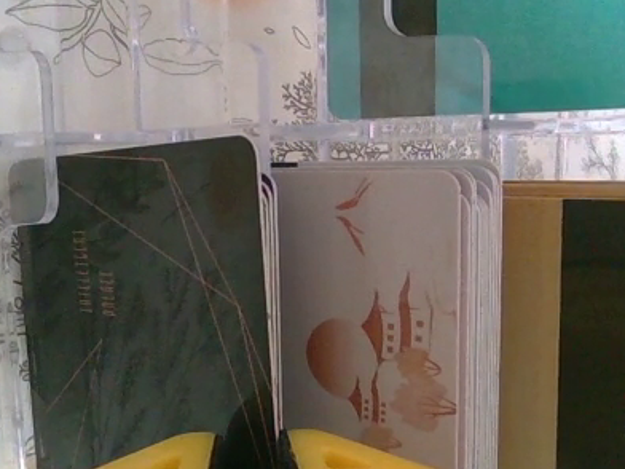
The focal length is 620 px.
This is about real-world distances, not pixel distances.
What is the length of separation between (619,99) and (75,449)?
0.098 metres

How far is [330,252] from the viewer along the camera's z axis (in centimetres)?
8.6

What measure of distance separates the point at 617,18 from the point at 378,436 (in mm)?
66

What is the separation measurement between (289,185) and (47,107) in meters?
0.062

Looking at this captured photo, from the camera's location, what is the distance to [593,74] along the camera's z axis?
3.53 inches

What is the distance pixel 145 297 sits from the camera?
8.8cm

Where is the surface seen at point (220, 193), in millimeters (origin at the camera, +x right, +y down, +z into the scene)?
(-12, -5, 82)

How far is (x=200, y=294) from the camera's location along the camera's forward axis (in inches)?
3.29

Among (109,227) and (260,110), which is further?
(260,110)

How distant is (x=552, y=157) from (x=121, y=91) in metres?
0.201

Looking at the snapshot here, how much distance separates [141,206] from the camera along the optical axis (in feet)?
0.284

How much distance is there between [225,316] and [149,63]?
0.077 m

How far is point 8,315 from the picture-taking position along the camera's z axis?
0.118 metres

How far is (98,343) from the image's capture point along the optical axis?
93 millimetres

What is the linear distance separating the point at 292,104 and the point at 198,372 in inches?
3.90

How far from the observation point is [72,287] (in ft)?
0.309

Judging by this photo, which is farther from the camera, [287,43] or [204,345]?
[287,43]

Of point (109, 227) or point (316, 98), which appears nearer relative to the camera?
point (109, 227)

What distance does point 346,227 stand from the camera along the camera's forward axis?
0.278 feet

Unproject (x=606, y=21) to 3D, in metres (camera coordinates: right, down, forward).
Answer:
(0.040, -0.029, 0.089)

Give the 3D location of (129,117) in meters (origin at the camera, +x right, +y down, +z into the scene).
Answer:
(-0.040, -0.026, 0.133)
